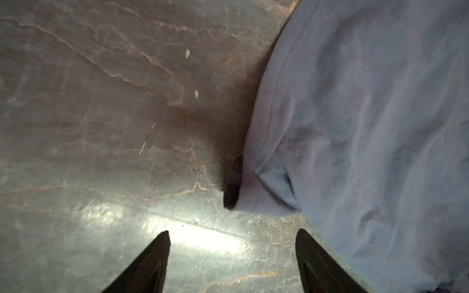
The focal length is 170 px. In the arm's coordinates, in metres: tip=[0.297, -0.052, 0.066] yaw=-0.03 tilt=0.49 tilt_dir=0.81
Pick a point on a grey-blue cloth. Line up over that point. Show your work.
Grey-blue cloth: at (355, 155)
Spot straight below the gripper: (208, 198)
Gap right in the picture ~ 0.166 m
Gap up in the picture ~ 0.030 m
Picture right, in the arm's axes = (cos(yaw), sin(yaw)) = (cos(-0.03), sin(-0.03)) = (1.000, -0.030)
Picture up, in the arm's axes = (-sin(yaw), cos(yaw)) = (0.030, 1.000)
Move = gap right * picture right + gap up * picture up = 0.166 * (1.000, -0.030) + 0.030 * (0.030, 1.000) = (0.167, 0.025) m
Goal = tip + move = (0.297, -0.052) + (0.167, 0.025) = (0.464, -0.027) m
Distance to move = sqrt(0.167**2 + 0.025**2) = 0.169 m
Lined up before the move (within 0.02 m)? 0.169 >= 0.02, so no
